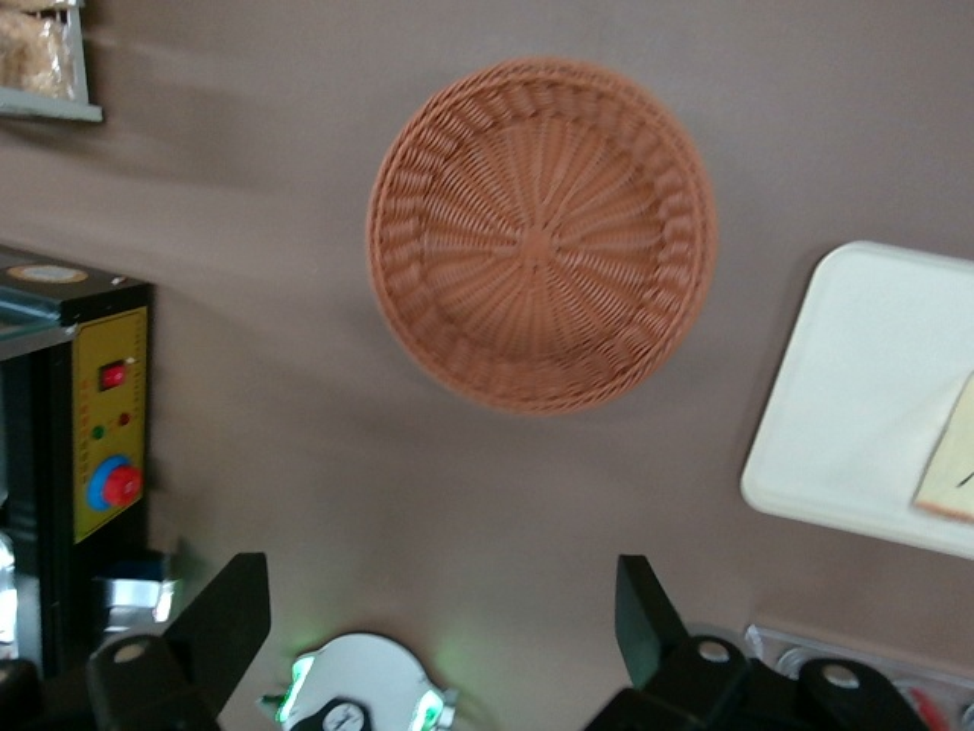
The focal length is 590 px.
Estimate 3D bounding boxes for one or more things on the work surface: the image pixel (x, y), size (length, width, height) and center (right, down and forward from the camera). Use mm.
- round wicker basket: [542, 232], [285, 283, 61], [44, -104, 524] mm

